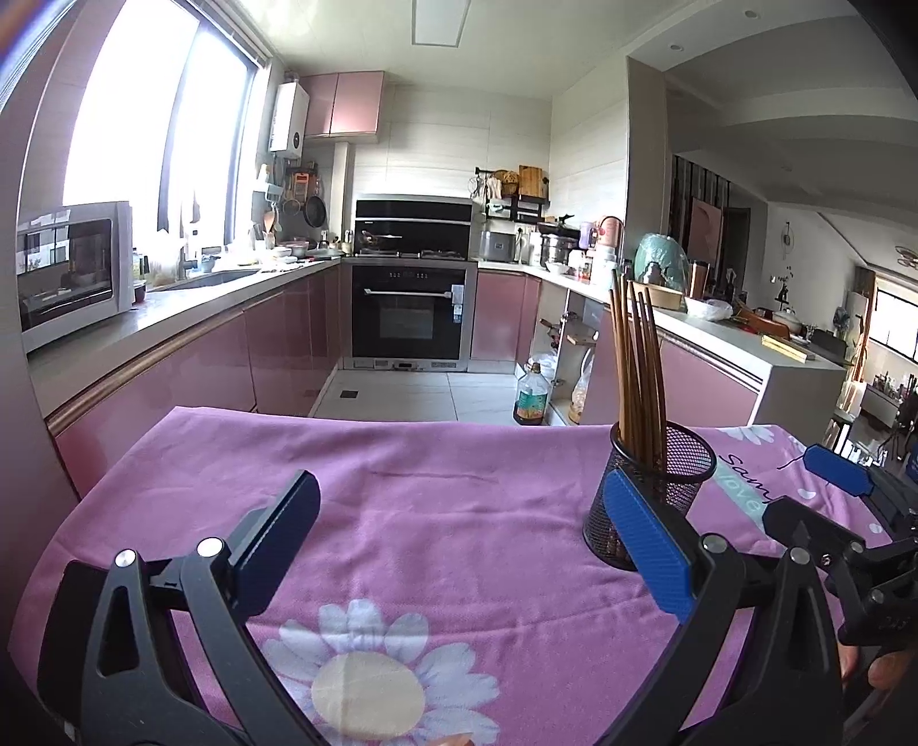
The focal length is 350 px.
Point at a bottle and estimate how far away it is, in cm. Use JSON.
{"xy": [531, 405], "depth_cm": 185.2}
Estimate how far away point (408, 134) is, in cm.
233.6
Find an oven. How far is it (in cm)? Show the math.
Pixel: (412, 309)
Endpoints: (350, 312), (473, 316)
Size in pixels = sqrt((473 - 350)**2 + (316 - 312)**2) = 123 px
Real size ~ 82.7 cm
Distance = focal length * real size / size in pixels = 350 * 82.7 / 123 = 235.3 cm
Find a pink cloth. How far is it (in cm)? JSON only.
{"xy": [447, 529], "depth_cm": 26.3}
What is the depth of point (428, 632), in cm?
17.4
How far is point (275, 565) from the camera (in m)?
0.074
